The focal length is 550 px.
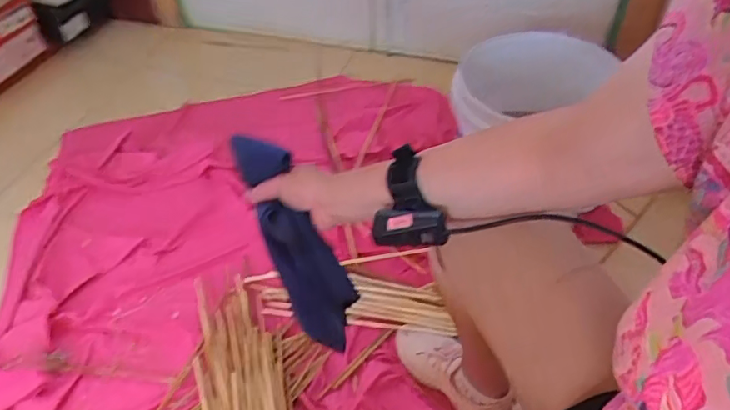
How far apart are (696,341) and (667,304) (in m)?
0.037

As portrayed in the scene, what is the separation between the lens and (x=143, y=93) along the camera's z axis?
56.98 inches

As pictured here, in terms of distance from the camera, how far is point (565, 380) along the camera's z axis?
20.50 inches

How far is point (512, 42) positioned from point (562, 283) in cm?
59.9

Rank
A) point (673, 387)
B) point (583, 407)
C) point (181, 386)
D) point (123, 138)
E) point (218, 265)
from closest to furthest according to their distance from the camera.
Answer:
point (673, 387)
point (583, 407)
point (181, 386)
point (218, 265)
point (123, 138)

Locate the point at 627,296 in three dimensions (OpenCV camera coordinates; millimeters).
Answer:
(247, 86, 512)

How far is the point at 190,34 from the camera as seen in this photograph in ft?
4.860

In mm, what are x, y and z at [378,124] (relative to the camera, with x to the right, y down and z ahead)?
(32, -187, 1270)

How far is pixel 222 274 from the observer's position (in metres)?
1.031

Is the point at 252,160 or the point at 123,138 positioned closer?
the point at 252,160

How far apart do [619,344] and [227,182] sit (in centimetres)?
93.8

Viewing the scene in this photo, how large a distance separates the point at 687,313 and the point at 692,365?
26 millimetres

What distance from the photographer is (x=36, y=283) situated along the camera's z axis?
1.020 metres

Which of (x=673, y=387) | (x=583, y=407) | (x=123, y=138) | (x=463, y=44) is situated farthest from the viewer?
(x=463, y=44)

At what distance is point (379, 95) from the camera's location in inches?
53.17

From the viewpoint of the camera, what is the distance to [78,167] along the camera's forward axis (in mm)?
1204

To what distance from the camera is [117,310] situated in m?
0.988

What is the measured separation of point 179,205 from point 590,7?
1.098 m

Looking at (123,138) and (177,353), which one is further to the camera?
(123,138)

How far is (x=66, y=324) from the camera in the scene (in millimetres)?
961

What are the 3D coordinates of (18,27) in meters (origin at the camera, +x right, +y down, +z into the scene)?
(-0.871, -0.445, 1.372)

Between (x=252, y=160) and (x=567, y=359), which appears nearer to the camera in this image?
(x=567, y=359)

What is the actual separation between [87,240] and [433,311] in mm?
709
